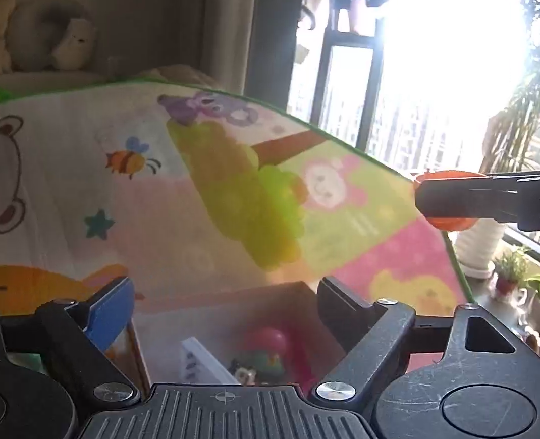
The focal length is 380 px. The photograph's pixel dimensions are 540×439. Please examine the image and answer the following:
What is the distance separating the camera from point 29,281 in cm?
41.7

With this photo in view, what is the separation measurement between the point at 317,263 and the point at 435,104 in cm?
202.7

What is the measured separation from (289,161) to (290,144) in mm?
35

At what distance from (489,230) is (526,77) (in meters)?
0.77

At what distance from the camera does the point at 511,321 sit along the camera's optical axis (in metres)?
1.44

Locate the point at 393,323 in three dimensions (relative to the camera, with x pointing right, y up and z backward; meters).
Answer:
(0.033, -0.028, -0.095)

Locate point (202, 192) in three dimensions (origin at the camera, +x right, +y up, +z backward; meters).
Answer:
(-0.096, 0.038, -0.532)

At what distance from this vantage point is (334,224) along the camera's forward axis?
55.3 centimetres

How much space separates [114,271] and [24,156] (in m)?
0.26

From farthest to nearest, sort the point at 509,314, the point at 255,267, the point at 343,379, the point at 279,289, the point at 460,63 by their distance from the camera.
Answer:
the point at 460,63
the point at 509,314
the point at 255,267
the point at 279,289
the point at 343,379

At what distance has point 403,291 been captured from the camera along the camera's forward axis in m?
0.49

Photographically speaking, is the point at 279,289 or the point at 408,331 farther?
the point at 279,289

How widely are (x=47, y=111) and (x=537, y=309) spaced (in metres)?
1.90

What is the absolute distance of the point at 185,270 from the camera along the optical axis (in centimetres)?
49.3

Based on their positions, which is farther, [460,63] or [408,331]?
[460,63]

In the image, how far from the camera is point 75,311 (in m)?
0.10

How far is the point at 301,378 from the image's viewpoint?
0.36 metres

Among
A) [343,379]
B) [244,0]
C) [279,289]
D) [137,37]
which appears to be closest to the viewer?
[343,379]

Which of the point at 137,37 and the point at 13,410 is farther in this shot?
the point at 137,37

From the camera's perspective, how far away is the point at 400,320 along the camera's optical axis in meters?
0.10

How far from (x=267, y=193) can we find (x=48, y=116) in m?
0.39

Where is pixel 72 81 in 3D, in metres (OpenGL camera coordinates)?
(-0.603, 0.421, -0.994)

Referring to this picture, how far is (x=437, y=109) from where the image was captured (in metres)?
2.11
